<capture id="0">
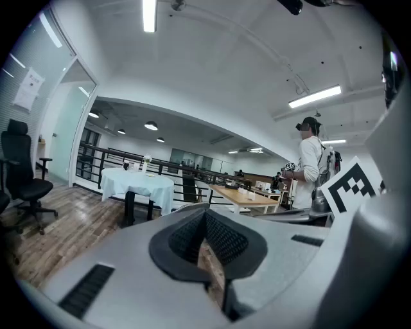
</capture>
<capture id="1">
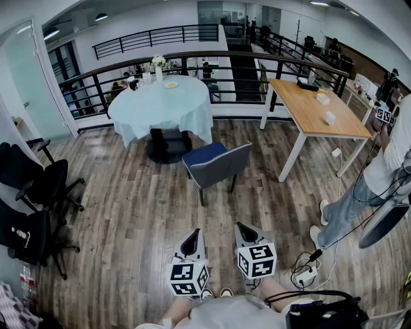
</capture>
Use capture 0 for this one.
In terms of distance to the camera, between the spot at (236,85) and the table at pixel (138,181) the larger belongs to the spot at (236,85).
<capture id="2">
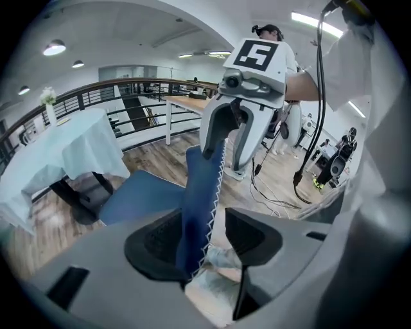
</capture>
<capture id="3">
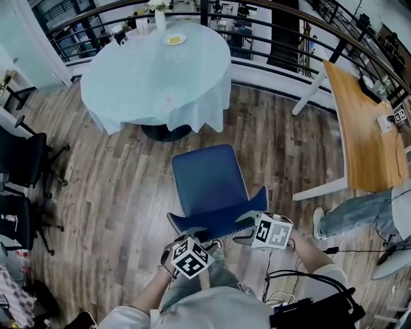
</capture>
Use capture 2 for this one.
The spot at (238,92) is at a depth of 0.12 m.
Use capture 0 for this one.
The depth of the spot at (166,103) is 1.88 m.
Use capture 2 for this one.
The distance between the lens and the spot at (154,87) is 3.91 m.
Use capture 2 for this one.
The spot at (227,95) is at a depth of 0.13 m.
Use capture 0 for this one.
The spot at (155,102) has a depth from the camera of 1.80 m.
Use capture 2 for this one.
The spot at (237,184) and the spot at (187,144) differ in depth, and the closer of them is the spot at (237,184).
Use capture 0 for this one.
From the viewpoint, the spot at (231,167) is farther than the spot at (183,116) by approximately 4.71 m.
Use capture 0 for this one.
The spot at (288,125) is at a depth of 3.32 m.
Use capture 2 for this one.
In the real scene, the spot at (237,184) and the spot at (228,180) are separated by 0.14 m, point to point.
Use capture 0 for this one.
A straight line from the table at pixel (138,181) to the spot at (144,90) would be 2.12 m long.
